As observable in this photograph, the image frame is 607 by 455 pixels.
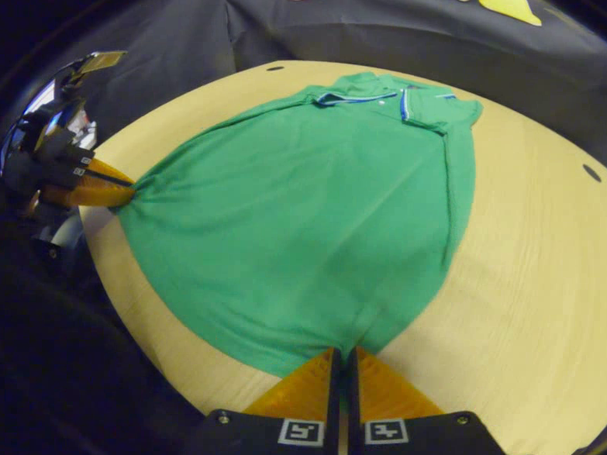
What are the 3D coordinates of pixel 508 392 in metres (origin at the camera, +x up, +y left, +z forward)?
(-0.121, -0.131, 0.082)

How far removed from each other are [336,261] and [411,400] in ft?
0.380

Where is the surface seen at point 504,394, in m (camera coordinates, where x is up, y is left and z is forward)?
(-0.122, -0.127, 0.082)

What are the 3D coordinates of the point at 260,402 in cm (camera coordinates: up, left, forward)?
(-7.8, 2.1, 7.5)

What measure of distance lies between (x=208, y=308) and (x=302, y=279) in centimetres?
7.3

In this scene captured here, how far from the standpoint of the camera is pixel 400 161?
23.8cm

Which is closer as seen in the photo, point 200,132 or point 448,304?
point 448,304

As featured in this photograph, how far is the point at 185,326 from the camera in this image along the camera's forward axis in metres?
0.155

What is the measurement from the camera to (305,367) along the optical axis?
0.343 feet

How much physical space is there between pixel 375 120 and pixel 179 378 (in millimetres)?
384

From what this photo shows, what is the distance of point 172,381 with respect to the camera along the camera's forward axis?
0.414 feet

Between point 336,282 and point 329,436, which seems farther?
point 336,282

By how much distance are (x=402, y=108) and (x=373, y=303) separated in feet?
1.095

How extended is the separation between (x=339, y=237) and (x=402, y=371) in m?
0.116

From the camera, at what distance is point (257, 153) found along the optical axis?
0.273 m

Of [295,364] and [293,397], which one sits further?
[295,364]

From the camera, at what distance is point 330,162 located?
0.809 feet

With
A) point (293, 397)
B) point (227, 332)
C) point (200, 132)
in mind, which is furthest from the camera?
point (200, 132)

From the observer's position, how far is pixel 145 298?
0.573ft

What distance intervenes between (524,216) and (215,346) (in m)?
0.302

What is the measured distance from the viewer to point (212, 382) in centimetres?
12.5

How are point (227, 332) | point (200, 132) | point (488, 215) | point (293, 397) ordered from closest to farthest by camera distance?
point (293, 397), point (227, 332), point (488, 215), point (200, 132)

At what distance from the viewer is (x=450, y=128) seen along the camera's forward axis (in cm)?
27.7
